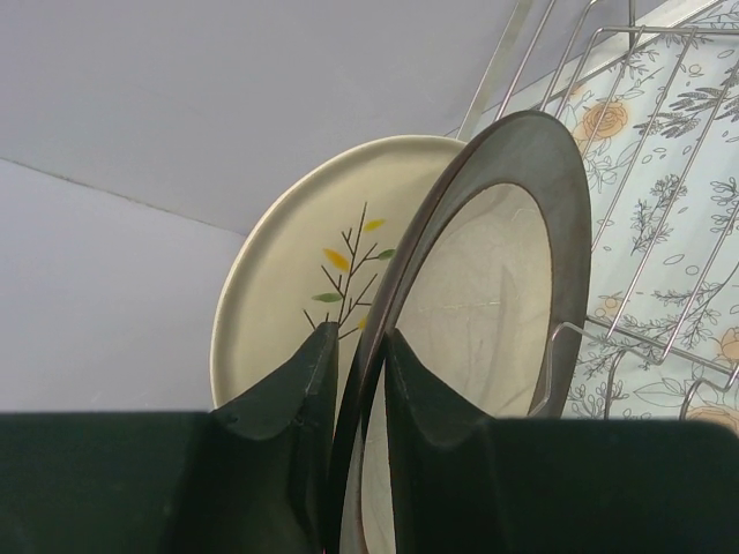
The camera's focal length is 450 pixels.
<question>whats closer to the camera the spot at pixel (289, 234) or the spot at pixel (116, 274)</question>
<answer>spot at pixel (289, 234)</answer>
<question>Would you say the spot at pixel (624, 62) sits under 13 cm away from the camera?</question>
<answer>nope</answer>
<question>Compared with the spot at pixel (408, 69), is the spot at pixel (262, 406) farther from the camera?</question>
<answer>nope</answer>
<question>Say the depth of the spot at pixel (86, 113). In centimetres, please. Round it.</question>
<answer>28</answer>
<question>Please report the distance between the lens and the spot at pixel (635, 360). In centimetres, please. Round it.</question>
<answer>28</answer>
